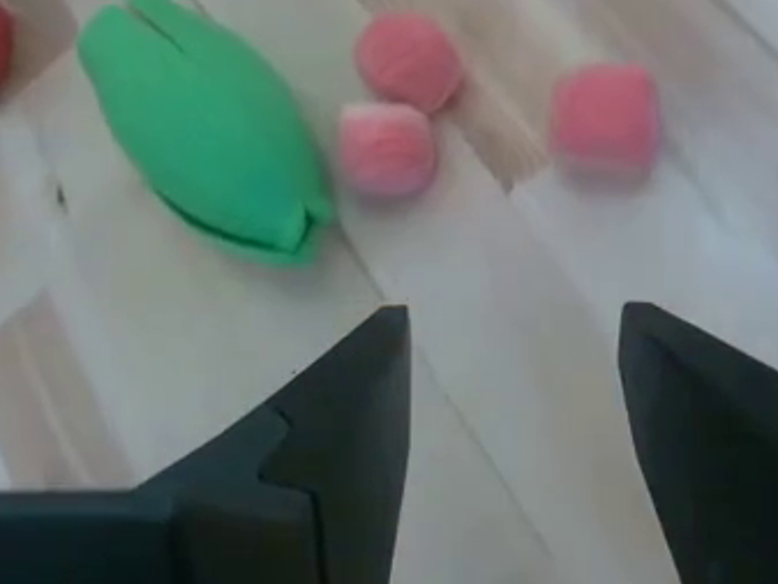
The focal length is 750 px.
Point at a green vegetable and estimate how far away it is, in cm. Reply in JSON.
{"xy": [208, 130], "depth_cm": 19.5}
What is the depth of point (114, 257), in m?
0.241
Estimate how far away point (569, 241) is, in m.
0.199
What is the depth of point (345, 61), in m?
0.234
